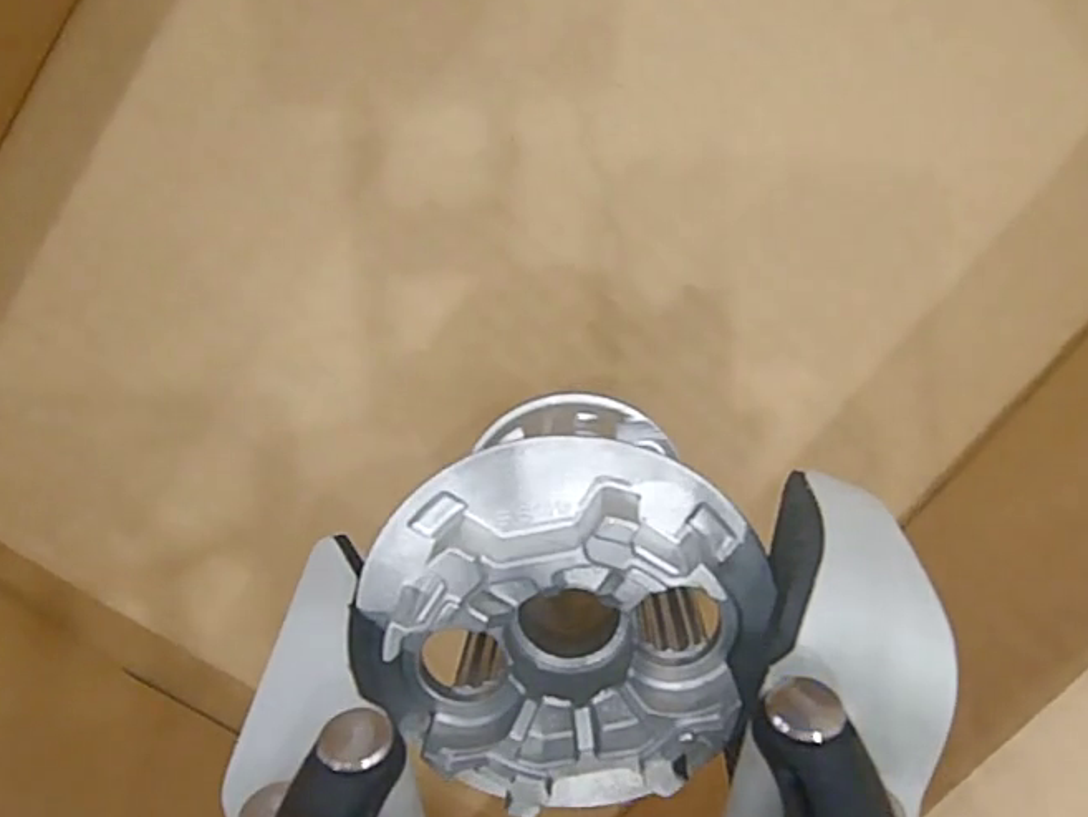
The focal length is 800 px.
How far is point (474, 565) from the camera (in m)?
0.106
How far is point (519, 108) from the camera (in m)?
0.158
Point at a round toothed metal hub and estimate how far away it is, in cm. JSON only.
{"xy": [542, 547], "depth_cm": 10.5}
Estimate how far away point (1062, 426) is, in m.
0.172
